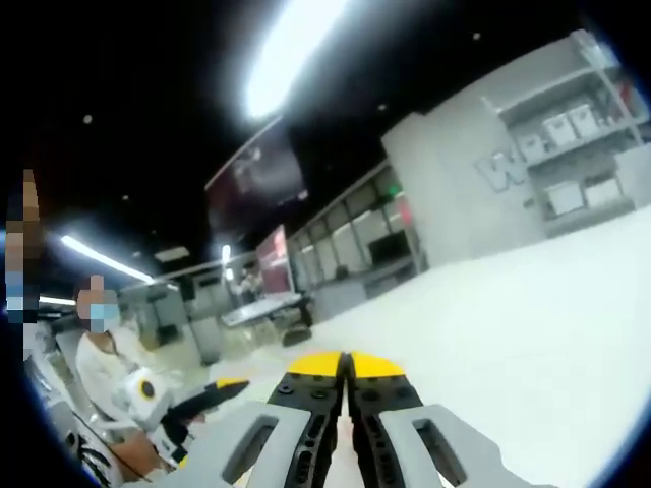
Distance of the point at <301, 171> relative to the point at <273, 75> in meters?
1.42
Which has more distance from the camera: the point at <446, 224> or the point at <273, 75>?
point at <446, 224>
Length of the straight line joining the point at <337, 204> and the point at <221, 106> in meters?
3.53
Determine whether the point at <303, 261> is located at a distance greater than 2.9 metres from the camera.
yes
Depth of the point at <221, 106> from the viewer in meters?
1.63
